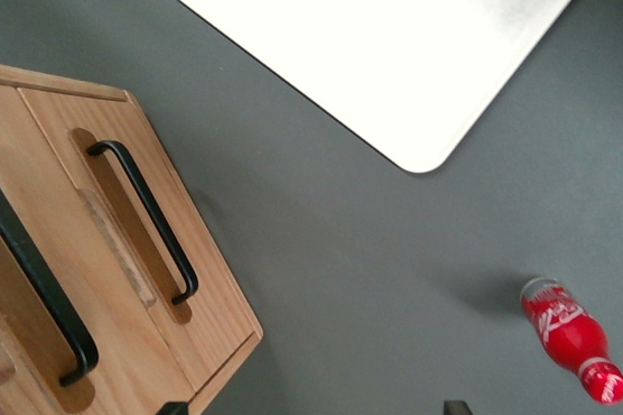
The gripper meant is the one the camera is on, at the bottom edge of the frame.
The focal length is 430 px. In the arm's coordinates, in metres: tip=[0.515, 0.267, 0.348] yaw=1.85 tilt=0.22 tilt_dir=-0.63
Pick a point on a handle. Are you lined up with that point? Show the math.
Handle: at (1, 214)
Spot straight below the gripper: (387, 224)
Gap right in the image ≈ -0.216 m
Gap up in the image ≈ 0.053 m
Image right, in the arm's axes = (cos(yaw), sin(yaw)) = (cos(1.85), sin(1.85)) = (-0.276, 0.961)
Image up, in the arm's axes = (-sin(yaw), cos(yaw)) = (-0.961, -0.276)
Move = gap right * image right + gap up * image up = -0.216 * (-0.276, 0.961) + 0.053 * (-0.961, -0.276) = (0.009, -0.222) m
Goal = tip + move = (0.515, 0.267) + (0.009, -0.222) = (0.524, 0.045) m
Distance to move = sqrt(0.009^2 + (-0.222)^2) = 0.222 m
Lined up (within 0.02 m)? 0.222 >= 0.02, so no
